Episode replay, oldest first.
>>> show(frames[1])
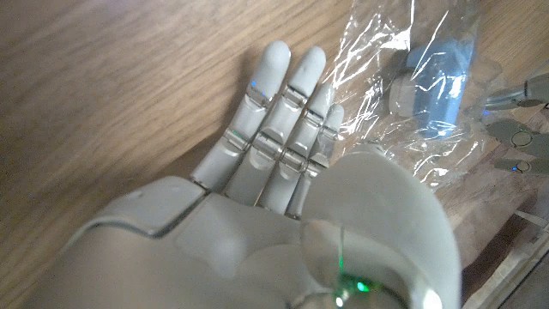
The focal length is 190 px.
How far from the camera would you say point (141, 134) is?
10.4 centimetres.
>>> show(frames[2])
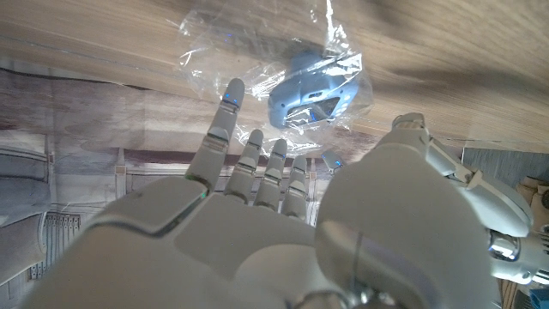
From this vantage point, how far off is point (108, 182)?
55.3 centimetres.
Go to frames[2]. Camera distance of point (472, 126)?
33.8 centimetres.
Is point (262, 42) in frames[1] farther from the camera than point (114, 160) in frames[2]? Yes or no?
No.
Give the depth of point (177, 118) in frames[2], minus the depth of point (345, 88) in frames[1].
43.6 centimetres.
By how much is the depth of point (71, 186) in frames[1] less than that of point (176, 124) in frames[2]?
47.9 centimetres.
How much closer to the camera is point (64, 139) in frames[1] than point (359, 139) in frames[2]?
68.1 centimetres.
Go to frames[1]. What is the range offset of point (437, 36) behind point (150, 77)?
7.2 centimetres.
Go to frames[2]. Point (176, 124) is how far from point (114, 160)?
19.6 centimetres.
